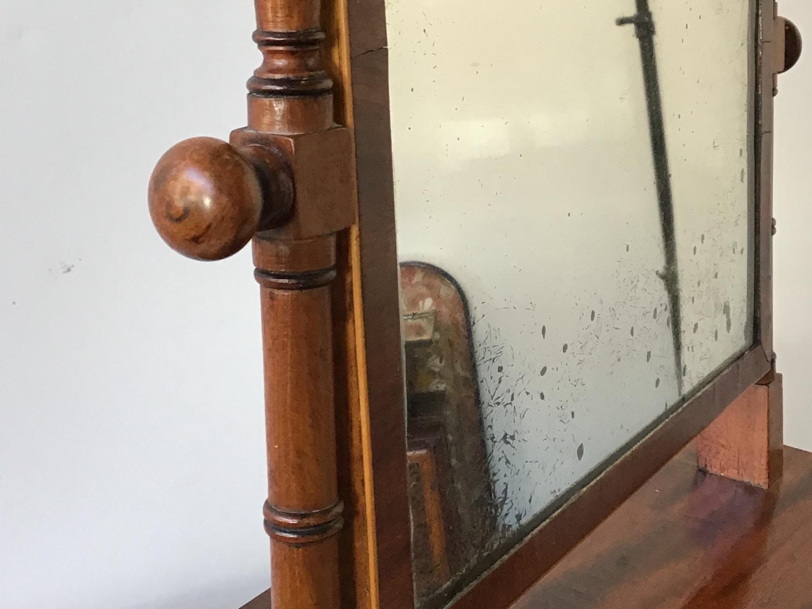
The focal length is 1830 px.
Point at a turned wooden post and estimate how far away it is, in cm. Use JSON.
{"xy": [763, 401], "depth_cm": 96.4}
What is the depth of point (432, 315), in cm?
66.4
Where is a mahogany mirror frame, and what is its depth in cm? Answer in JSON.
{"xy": [359, 69], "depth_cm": 60.4}
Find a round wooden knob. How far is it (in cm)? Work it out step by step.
Location: (206, 198)
Opposite edges: (186, 139), (224, 257)
Apparent size = sqrt((224 - 186)**2 + (257 - 139)**2) = 124 px
Physical size ~ 3.9 cm
Distance = focal length * physical size / apparent size = 1830 * 3.9 / 124 = 57.6 cm
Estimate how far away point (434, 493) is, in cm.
66.7
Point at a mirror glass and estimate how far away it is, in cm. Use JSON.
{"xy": [558, 60], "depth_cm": 73.2}
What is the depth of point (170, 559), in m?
1.13
